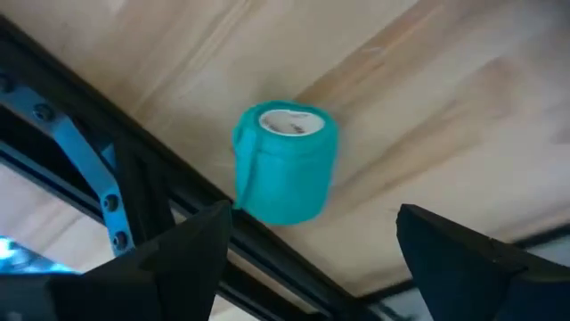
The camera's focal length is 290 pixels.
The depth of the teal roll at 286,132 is 15 cm.
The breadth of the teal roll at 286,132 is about 5 cm.
